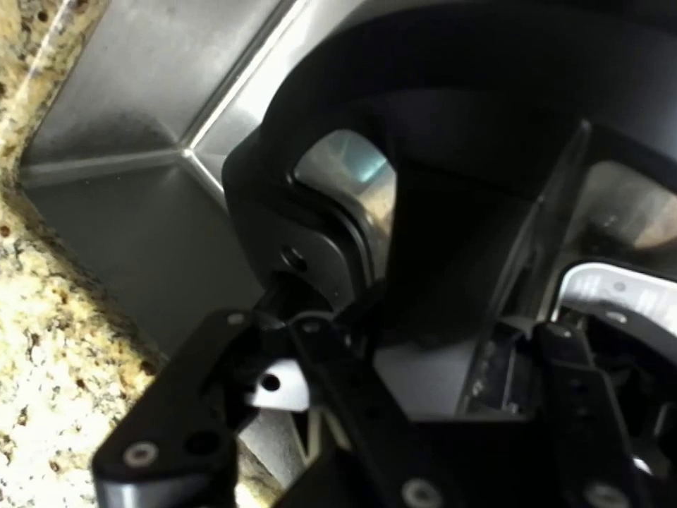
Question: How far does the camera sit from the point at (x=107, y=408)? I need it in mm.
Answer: 226

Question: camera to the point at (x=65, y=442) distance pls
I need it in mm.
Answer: 241

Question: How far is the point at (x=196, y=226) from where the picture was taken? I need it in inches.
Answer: 12.5

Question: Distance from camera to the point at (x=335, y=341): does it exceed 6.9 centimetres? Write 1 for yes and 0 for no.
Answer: 1

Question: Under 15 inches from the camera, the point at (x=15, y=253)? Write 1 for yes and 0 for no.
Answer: 1

